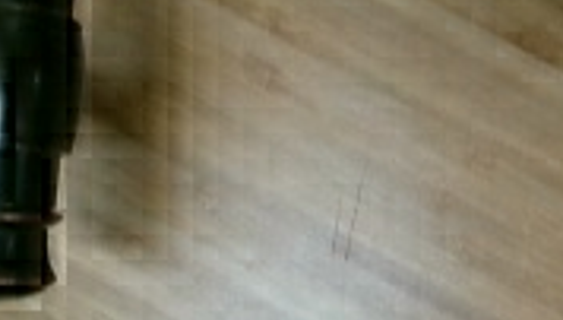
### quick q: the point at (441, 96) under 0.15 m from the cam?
No.

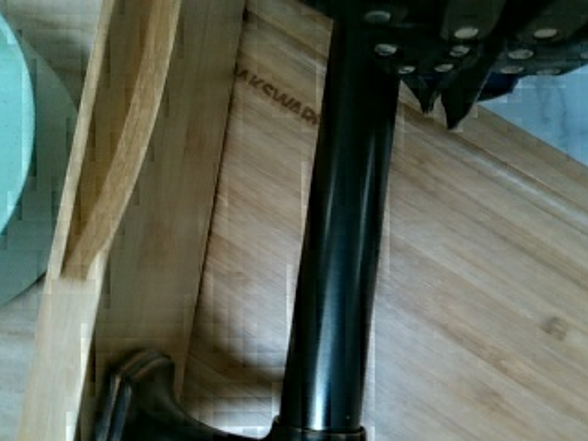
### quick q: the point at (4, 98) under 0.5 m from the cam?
Yes.

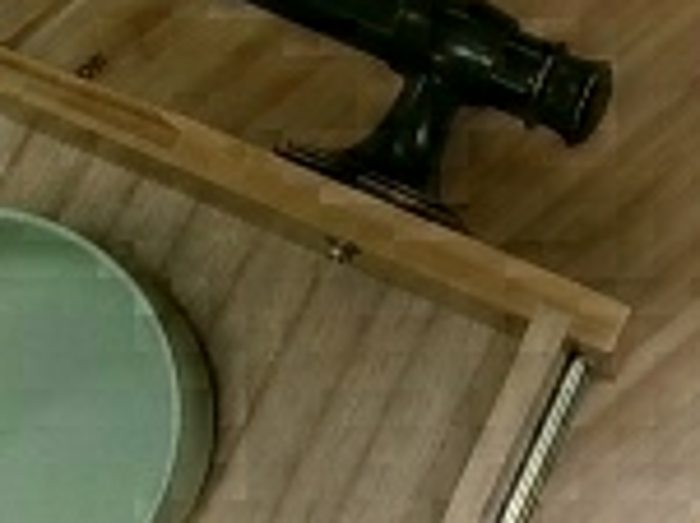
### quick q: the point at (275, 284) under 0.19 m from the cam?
No.

